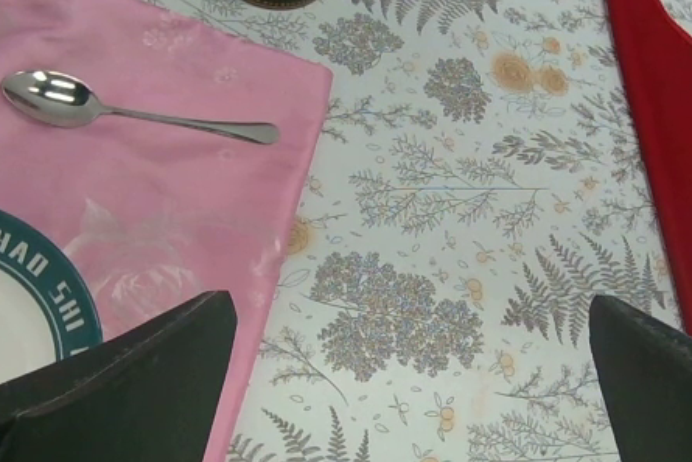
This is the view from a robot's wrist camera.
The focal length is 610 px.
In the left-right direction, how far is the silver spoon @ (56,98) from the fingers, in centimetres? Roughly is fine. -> Left: 22 cm
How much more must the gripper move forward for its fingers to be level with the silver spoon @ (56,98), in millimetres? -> 223 mm
